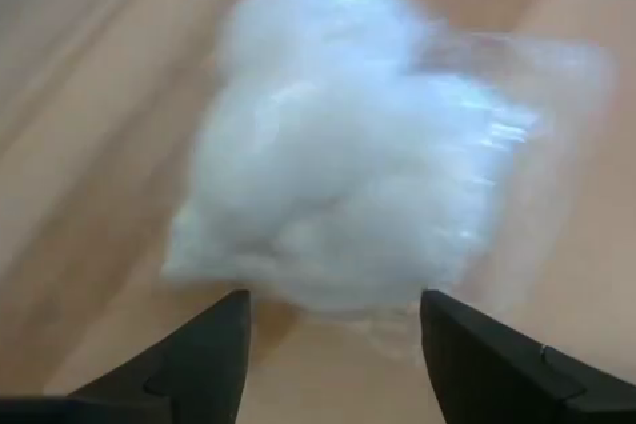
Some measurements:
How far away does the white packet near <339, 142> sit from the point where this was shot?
The camera is 11 centimetres from the white packet near <339, 142>.

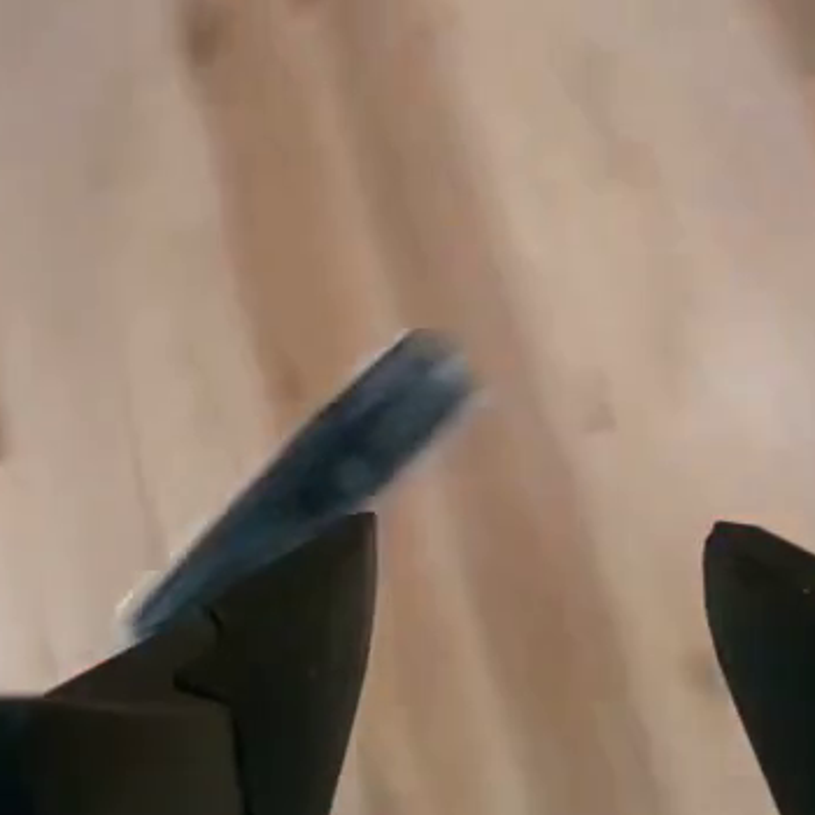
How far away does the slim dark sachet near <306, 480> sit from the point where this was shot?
The camera is 23 centimetres from the slim dark sachet near <306, 480>.

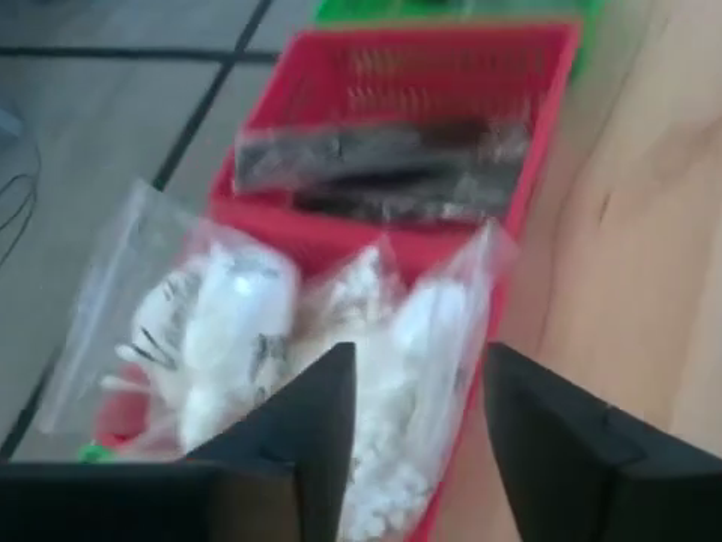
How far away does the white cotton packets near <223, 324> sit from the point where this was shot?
The camera is 17 centimetres from the white cotton packets near <223, 324>.

